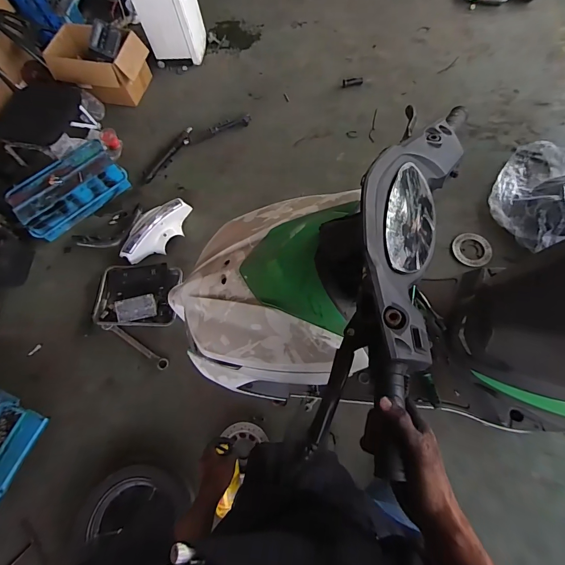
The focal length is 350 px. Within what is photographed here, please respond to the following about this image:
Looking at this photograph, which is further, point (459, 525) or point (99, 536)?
point (99, 536)

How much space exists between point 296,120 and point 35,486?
2.149 m

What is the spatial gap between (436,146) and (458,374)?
29.47 inches

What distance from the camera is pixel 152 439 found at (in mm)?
1603

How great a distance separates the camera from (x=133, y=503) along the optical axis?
54.12 inches

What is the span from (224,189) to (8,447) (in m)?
1.465

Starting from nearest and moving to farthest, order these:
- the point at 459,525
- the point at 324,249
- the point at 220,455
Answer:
the point at 459,525
the point at 324,249
the point at 220,455

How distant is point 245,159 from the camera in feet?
6.413

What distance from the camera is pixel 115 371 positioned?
1.632 meters

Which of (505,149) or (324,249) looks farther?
(505,149)

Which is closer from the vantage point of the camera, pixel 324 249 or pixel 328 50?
pixel 324 249

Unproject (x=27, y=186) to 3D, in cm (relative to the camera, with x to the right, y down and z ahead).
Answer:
(-130.1, -49.7, 176.0)

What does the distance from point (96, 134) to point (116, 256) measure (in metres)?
0.797

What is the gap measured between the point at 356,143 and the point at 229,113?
0.785m

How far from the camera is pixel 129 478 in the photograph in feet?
4.596

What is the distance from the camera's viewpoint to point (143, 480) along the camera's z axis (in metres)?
1.404

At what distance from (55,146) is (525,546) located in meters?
2.699

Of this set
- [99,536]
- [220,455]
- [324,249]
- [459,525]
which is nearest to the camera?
[459,525]

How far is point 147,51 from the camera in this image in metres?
2.049

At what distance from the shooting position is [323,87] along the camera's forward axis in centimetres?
211.7

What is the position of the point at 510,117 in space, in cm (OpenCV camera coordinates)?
(127.9, -93.0, 189.9)

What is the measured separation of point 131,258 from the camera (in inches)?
67.78

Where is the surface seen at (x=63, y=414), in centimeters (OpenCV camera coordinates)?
(-95.1, 56.7, 156.4)
